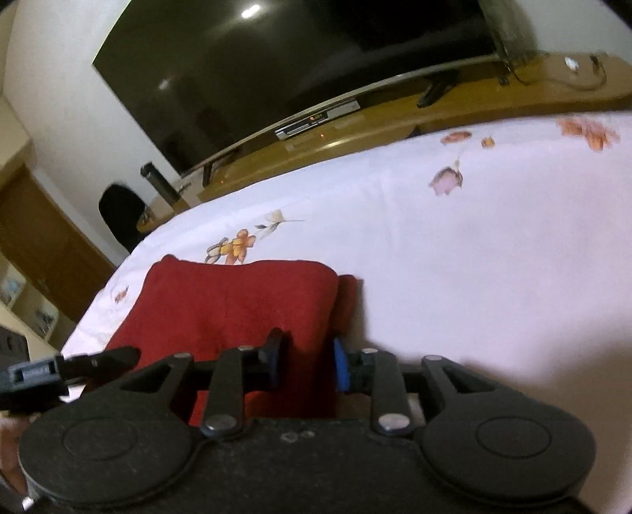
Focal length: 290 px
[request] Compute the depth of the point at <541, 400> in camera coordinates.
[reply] approximately 97 millimetres
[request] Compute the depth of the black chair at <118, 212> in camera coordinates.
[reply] approximately 1863 millimetres
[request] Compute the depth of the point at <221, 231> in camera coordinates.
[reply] approximately 386 millimetres
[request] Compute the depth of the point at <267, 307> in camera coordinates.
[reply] approximately 171 millimetres
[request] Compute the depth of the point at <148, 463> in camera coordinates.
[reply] approximately 39 millimetres
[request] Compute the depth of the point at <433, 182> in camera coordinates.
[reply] approximately 242 millimetres
